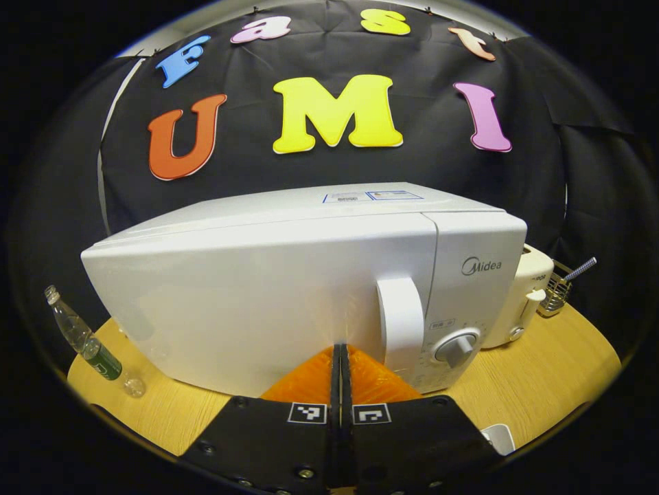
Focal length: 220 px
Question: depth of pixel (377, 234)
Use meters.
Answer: 0.098 m.

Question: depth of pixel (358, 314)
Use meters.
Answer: 0.117 m.

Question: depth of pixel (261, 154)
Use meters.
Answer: 0.500 m.

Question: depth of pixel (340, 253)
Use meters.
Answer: 0.101 m.

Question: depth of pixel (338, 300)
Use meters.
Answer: 0.113 m.

